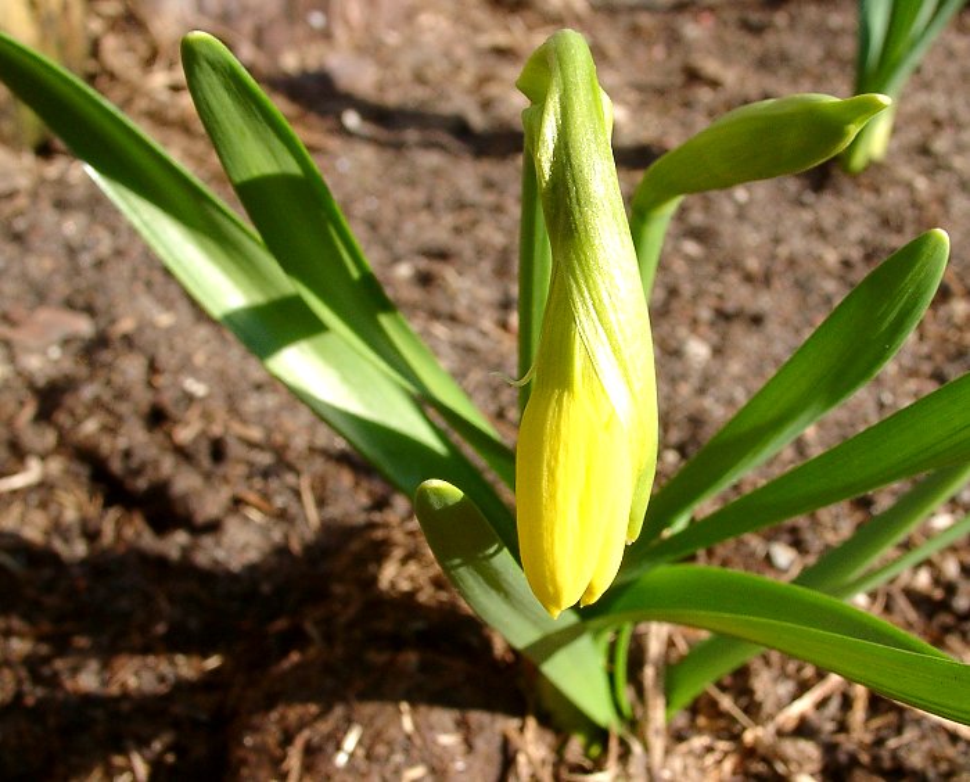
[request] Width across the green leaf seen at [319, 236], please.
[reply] Probably around 1.0 cm.
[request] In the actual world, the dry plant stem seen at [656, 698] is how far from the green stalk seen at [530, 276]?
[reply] Around 7.3 cm.
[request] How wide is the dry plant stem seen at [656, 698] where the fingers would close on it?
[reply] Probably around 0.3 cm.
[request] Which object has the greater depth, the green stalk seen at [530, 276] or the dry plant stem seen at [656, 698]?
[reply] The farther one is the dry plant stem.
